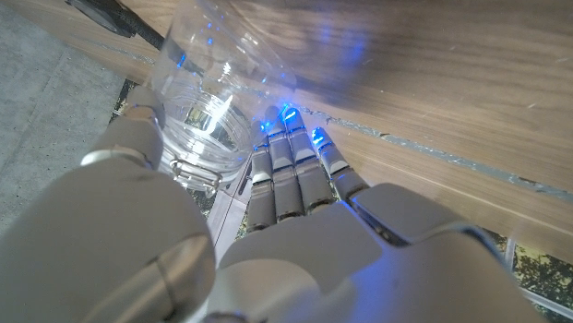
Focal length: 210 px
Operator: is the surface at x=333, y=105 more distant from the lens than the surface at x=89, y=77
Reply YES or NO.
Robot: NO.
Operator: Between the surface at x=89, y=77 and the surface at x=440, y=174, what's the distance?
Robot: The distance is about 1.043 m.
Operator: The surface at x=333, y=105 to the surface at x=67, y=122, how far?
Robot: They're about 0.963 m apart.
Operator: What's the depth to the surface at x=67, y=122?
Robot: About 0.711 m from the camera.
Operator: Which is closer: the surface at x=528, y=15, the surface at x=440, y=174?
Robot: The closer one is the surface at x=528, y=15.
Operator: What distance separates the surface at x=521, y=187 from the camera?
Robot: It's about 0.186 m away.
